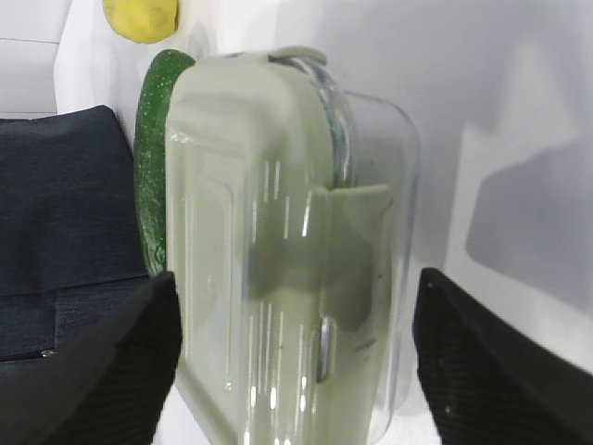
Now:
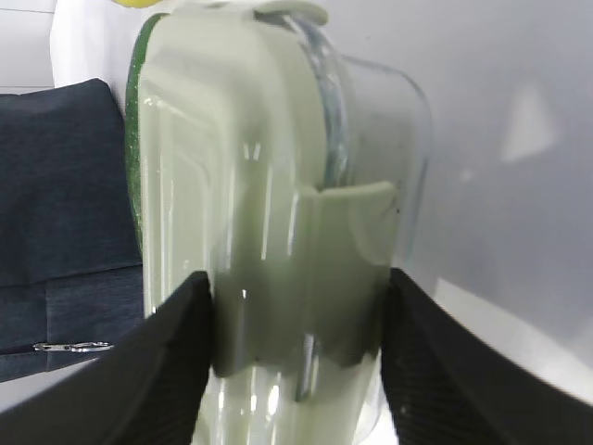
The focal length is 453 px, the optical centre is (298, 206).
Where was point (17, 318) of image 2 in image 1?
[28, 325]
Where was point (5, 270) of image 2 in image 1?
[18, 280]
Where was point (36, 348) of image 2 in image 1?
[44, 354]
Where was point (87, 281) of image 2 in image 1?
[94, 291]
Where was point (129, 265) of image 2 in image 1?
[132, 276]
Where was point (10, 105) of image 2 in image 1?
[23, 129]
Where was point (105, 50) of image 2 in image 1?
[111, 79]
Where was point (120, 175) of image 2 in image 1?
[126, 194]
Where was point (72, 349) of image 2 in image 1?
hidden
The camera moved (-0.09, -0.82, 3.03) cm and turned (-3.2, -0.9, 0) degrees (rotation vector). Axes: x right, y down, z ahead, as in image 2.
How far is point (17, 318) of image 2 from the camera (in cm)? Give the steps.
In image 1: (28, 325)
Lens distortion: small
Without the rotation = (28, 325) rotated by (3.2, 0.9, 0) degrees = (41, 297)
Parallax in x = 41 - 17 = 24 px
Pixels from centre = 41 - 298 = -257 px
Depth = (focal length × move right - pixels from centre × move ahead) / parallax = (453 × (-0.09) - (-257) × 3.03) / 24 = (-40.77 - (-778.71)) / 24 = 737.94 / 24 = 30.7 cm
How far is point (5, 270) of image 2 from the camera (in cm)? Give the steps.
In image 1: (18, 280)
Lens distortion: small
Without the rotation = (18, 280) rotated by (3.2, 0.9, 0) degrees = (30, 254)
Parallax in x = 30 - 5 = 25 px
Pixels from centre = 30 - 298 = -268 px
Depth = (focal length × move right - pixels from centre × move ahead) / parallax = (453 × (-0.09) - (-268) × 3.03) / 25 = (-40.77 - (-812.04)) / 25 = 771.27 / 25 = 30.9 cm
